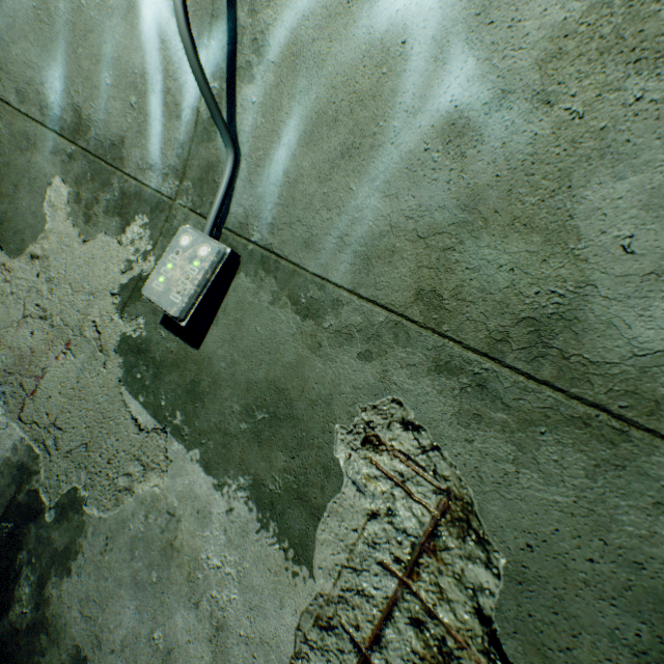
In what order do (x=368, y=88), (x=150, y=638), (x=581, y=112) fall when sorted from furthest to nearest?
(x=150, y=638)
(x=368, y=88)
(x=581, y=112)

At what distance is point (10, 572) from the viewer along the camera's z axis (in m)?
1.76

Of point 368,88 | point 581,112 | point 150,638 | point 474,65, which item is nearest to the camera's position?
point 581,112

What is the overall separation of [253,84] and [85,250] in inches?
52.4

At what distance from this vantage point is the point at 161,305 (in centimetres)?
147

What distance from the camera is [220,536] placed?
1.33m

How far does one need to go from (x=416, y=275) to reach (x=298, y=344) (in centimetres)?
55

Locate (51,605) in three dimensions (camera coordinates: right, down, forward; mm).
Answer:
(-1360, 1325, 1609)

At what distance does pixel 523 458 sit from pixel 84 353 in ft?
6.97

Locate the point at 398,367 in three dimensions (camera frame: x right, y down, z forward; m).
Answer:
(0.22, 0.12, 1.11)

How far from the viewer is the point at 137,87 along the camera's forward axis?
1.70 m

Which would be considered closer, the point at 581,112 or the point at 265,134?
the point at 581,112

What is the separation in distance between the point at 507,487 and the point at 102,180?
2387mm

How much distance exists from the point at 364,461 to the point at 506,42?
1.26 metres

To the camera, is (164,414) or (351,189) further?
(164,414)

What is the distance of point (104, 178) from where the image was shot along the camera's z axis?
1.87 meters

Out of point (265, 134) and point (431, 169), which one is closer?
point (431, 169)

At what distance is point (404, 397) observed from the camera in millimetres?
1086

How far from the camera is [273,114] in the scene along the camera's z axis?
1.39 meters

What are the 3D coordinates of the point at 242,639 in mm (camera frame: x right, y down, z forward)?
(-316, 1082, 1168)

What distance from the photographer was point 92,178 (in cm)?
188

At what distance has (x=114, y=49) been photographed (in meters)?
1.67

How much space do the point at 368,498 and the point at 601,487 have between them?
620mm
